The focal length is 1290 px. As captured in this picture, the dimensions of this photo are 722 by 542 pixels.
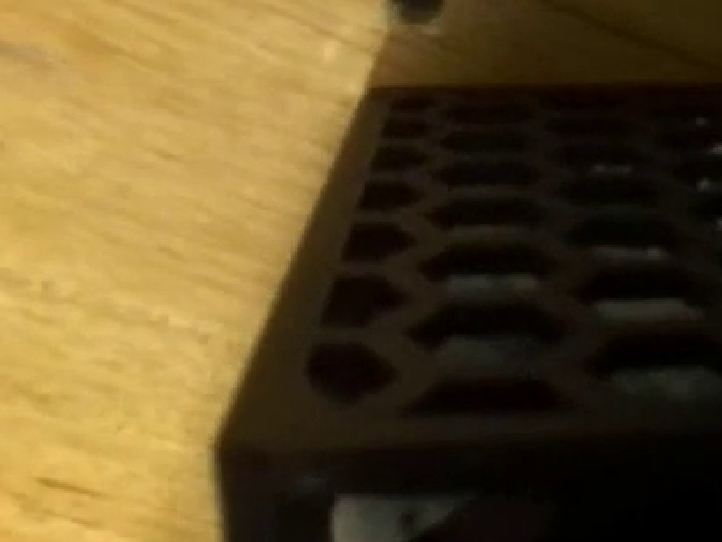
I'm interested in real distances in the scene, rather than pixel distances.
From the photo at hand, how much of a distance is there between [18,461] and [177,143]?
6.8 centimetres

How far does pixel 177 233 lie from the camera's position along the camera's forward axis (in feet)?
0.778

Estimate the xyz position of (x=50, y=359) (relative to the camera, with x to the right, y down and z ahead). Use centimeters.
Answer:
(-5.4, 1.5, 24.8)

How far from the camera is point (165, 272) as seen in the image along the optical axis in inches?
9.45

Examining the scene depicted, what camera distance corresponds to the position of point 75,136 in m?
0.233

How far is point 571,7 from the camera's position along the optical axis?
0.711 feet

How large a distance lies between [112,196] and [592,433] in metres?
0.155

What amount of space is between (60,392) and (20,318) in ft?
0.051

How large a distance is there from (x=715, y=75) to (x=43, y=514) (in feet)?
0.484

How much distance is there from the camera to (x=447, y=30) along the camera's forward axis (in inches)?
8.68

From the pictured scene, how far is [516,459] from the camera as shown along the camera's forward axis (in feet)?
0.313

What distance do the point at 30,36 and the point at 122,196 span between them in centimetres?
3.0

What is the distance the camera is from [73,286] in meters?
0.242

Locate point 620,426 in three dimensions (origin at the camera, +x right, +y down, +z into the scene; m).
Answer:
(0.019, 0.012, 0.095)

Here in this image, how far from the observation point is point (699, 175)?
167 mm

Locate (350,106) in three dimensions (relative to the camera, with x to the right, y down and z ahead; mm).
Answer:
(-2, -28, 227)

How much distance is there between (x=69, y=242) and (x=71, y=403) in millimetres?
31

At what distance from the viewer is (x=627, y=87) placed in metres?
0.219
